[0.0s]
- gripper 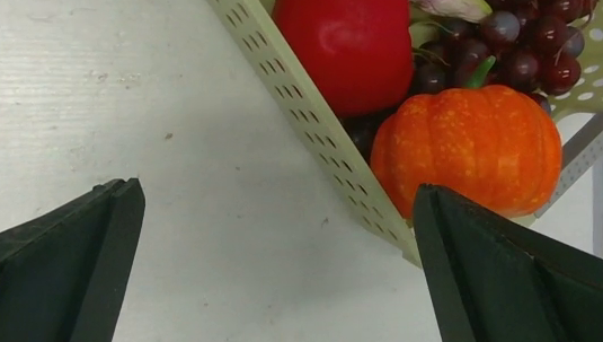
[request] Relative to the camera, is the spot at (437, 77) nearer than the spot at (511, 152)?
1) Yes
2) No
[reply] 2) No
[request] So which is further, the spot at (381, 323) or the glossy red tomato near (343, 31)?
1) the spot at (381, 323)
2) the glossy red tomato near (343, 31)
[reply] 1) the spot at (381, 323)
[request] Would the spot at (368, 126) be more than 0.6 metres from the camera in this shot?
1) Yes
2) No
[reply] 2) No
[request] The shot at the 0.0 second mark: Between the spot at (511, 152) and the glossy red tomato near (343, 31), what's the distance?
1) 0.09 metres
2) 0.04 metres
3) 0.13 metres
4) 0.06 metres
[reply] 1) 0.09 metres
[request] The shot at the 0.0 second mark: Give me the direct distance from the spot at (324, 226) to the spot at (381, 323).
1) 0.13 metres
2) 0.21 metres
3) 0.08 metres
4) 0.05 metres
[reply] 3) 0.08 metres
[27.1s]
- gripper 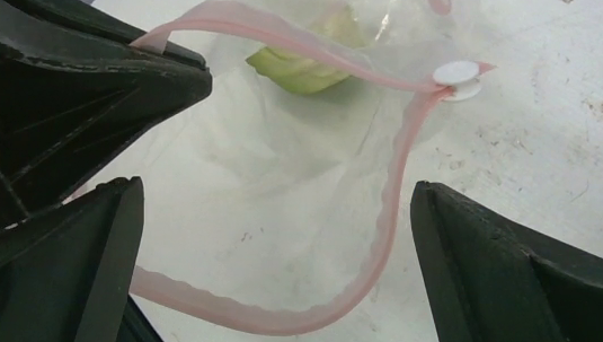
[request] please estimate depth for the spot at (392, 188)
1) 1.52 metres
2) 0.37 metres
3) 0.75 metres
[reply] 2) 0.37 metres
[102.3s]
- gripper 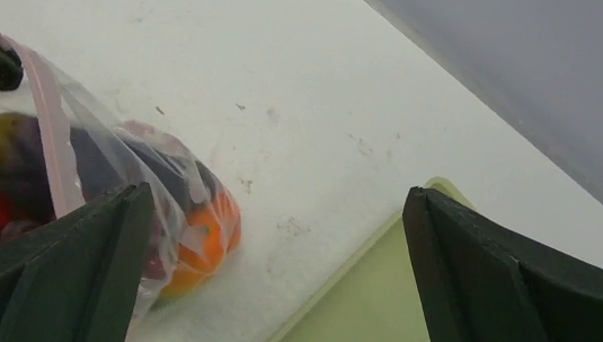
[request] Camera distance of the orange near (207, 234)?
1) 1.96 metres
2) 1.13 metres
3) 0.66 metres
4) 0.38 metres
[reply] 4) 0.38 metres
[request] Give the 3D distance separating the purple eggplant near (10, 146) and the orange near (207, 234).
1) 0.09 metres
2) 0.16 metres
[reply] 2) 0.16 metres
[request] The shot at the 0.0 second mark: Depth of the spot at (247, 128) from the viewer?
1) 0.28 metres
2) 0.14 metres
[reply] 1) 0.28 metres
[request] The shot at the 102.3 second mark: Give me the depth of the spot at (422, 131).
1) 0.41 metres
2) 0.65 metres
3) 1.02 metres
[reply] 2) 0.65 metres
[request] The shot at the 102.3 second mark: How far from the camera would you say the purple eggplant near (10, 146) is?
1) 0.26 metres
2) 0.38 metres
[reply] 1) 0.26 metres
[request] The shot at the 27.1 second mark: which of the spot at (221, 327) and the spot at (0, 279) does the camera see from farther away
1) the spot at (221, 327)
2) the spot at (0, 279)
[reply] 1) the spot at (221, 327)
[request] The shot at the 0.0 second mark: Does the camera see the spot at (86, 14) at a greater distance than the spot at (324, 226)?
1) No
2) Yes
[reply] 1) No
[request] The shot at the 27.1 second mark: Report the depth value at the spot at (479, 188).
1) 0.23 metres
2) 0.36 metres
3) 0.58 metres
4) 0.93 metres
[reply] 2) 0.36 metres
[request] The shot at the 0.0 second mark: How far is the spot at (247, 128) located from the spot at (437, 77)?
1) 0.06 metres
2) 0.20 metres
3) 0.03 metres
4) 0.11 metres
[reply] 4) 0.11 metres
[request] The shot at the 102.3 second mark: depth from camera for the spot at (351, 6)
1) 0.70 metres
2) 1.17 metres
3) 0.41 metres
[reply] 1) 0.70 metres
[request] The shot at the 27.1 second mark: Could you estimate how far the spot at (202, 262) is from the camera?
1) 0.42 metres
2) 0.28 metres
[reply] 1) 0.42 metres
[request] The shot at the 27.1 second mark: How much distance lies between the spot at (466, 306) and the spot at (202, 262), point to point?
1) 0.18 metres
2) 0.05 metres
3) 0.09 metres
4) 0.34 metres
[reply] 4) 0.34 metres
